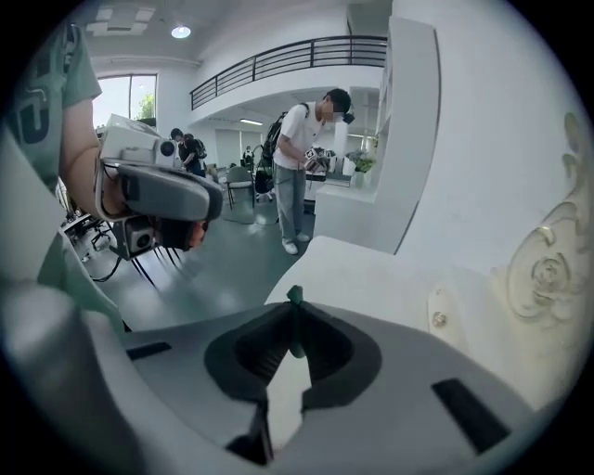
**Question:** Depth to the spot at (186,316), please. Reply in plain English.
**Answer:** It's 83 centimeters away.

**Question:** Give me the direct distance from the spot at (311,138) to the spot at (252,278). Reply in plain English.
**Answer:** Approximately 129 centimeters.

**Question:** Do you think the spot at (223,248) or the spot at (256,288) is closer to the camera? Reply in plain English.
**Answer:** That would be the spot at (256,288).

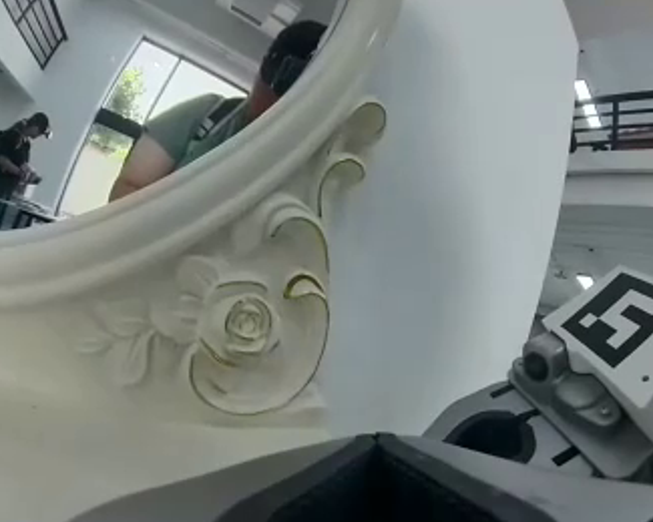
**Question:** Depth to the spot at (555,266), please. Reply in plain English.
**Answer:** It's 336 centimeters away.

**Question:** Give me the direct distance from the spot at (135,292) to the spot at (139,368). Reply in plain English.
**Answer:** Approximately 6 centimeters.

**Question:** Do you think the spot at (272,374) or the spot at (135,292) is closer to the camera? Reply in plain English.
**Answer:** That would be the spot at (135,292).

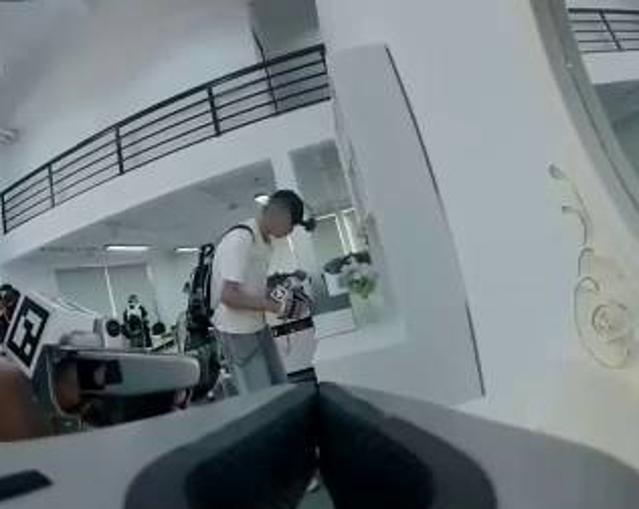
**Question:** Depth to the spot at (170,63), please. Reply in plain English.
**Answer:** It's 344 centimeters away.

**Question:** Give me the direct distance from the spot at (445,134) to the spot at (172,188). Reply in plain English.
**Answer:** Approximately 351 centimeters.

**Question:** Do you think the spot at (245,170) or the spot at (401,273) is closer to the camera? Reply in plain English.
**Answer:** That would be the spot at (401,273).

